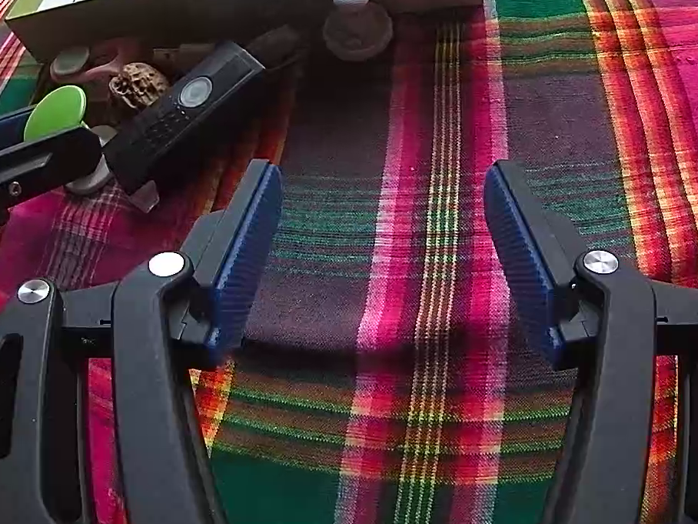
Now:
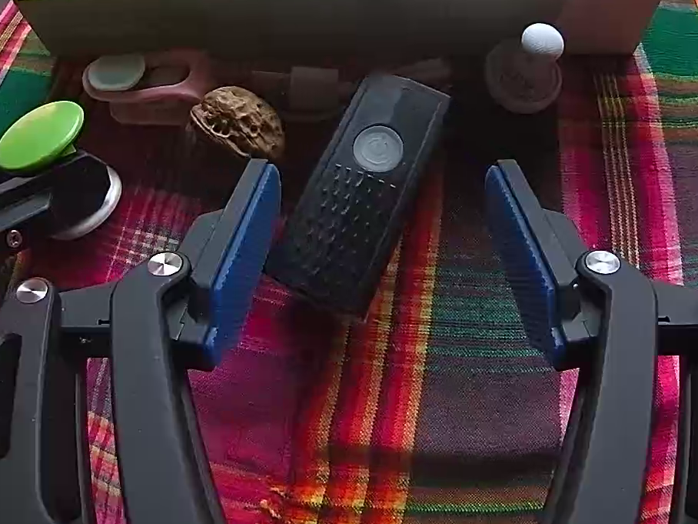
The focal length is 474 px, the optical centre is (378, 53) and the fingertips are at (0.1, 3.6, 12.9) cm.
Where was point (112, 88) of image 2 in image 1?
[66, 73]
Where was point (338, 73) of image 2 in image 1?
[213, 45]
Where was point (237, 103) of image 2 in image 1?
[135, 71]
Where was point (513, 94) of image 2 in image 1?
[342, 45]
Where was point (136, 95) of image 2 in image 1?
[81, 76]
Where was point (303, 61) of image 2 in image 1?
[192, 39]
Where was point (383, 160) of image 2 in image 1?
[196, 99]
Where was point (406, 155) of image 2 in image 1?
[212, 94]
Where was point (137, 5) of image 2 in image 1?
[87, 11]
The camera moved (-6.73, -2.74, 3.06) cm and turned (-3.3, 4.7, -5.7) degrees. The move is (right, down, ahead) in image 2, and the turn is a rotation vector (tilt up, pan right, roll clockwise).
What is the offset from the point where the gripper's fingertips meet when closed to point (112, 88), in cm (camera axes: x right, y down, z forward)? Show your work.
In image 1: (66, 73)
Lens distortion: too large to triangulate
Estimated depth ≈ 13.6 cm
Right of the camera ≈ -8.6 cm
Down from the camera ≈ 1.2 cm
Offset = (right, down, depth) − fingertips = (-8.6, 1.2, 13.6) − (0.1, 3.6, 12.9) = (-8.7, -2.4, 0.7) cm
If I closed now, would that point be between the fingertips? no
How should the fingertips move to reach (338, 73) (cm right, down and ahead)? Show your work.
In image 1: (213, 45)
Lens distortion: small
Corrected for the turn = (213, 45) rotated by (3.3, -4.7, 5.7) degrees = (170, -2)
Shift in x = 170 − 338 = -168 px
Pixels from centre = 170 − 378 = -208 px
Depth = (focal length × move right − pixels from centre × move ahead) / shift = (474 × (-6.73) − (-208) × 3.06) / (-168) = (-3190.02 − (-636.48)) / (-168) = -2553.54 / (-168) = 15.2 cm
Right of the camera = (x − centre x) × depth / focal length = (338 − 378) × 15.2 / 474 = -1.3 cm
Down from the camera = (y − centre y) × depth / focal length = (73 − 53) × 15.2 / 474 = 0.6 cm
Offset = (right, down, depth) − fingertips = (-1.3, 0.6, 15.2) − (0.1, 3.6, 12.9) = (-1.4, -3.0, 2.3) cm
If I closed now, would that point be between the fingertips? no
